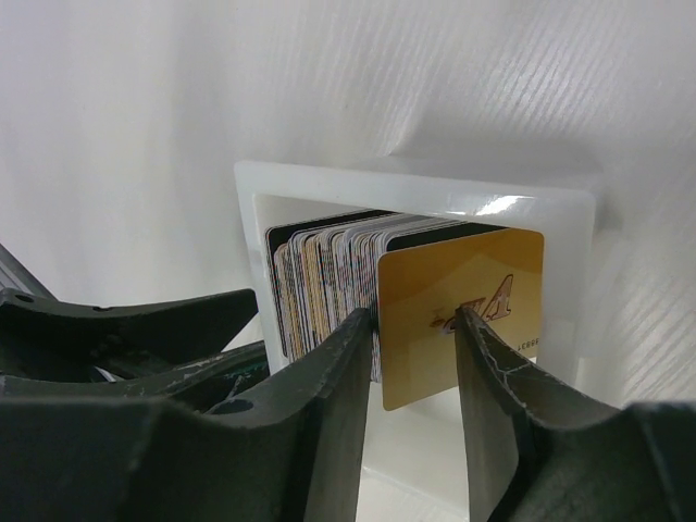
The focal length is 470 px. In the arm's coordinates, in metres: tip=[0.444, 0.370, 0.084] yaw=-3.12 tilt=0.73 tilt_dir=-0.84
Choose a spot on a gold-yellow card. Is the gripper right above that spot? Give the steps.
Gold-yellow card: pixel (475, 271)
Going straight down, the gripper lands at: (412, 315)
Offset right in the image ~ 0.016 m
Offset up in the image ~ 0.015 m
Image right, in the arm's axes = (cos(yaw), sin(yaw)) = (cos(-3.12), sin(-3.12)) = (-1.000, -0.022)
Image up, in the arm's axes = (-sin(yaw), cos(yaw)) = (0.022, -1.000)
Move = offset right * image right + offset up * image up = 0.016 * (-1.000, -0.022) + 0.015 * (0.022, -1.000) = (-0.016, -0.015) m
Target = tip + move = (0.444, 0.370) + (-0.016, -0.015) = (0.428, 0.355) m
Distance to move = sqrt((-0.016)**2 + (-0.015)**2) = 0.022 m
Lined up (within 0.02 m)? 0.022 >= 0.02, so no
